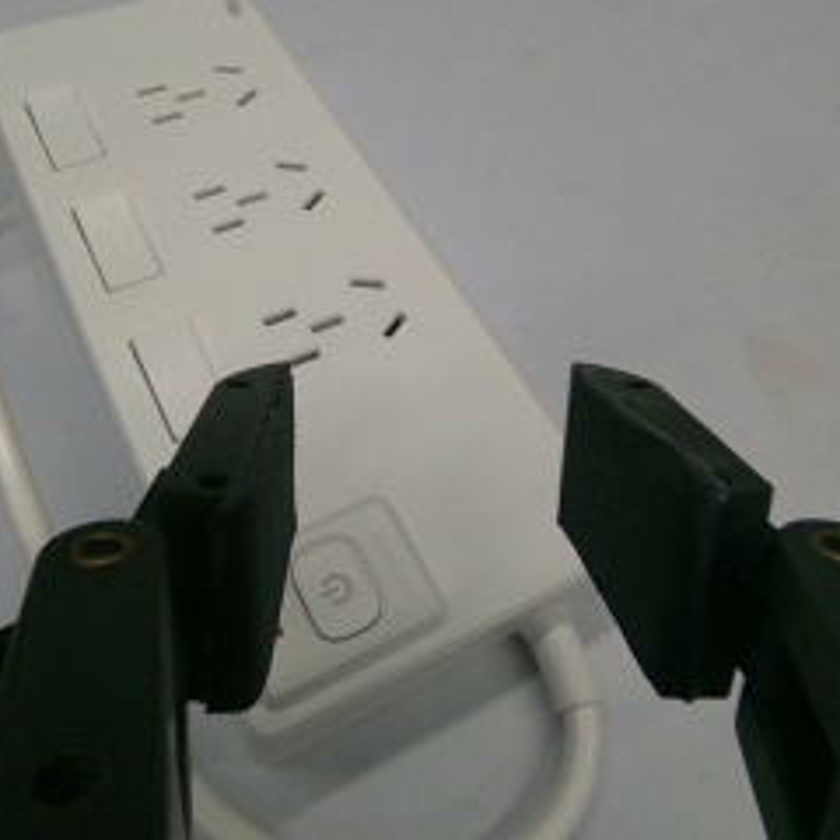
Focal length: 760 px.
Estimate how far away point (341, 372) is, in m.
0.169
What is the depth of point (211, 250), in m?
0.184
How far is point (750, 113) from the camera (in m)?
0.263
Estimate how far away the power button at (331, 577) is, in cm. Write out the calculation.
Real span ≈ 1.8 cm
Edges: (317, 545), (356, 635)
Apparent span = sqrt((356 - 317)^2 + (635 - 545)^2) = 98 px
Depth = focal length * real span / apparent span = 760 * 1.8 / 98 = 14.0 cm
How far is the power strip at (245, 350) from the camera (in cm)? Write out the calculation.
Real span ≈ 8.2 cm
Edges: (115, 405), (440, 268)
Apparent span = sqrt((440 - 115)^2 + (405 - 268)^2) = 353 px
Depth = focal length * real span / apparent span = 760 * 8.2 / 353 = 17.7 cm
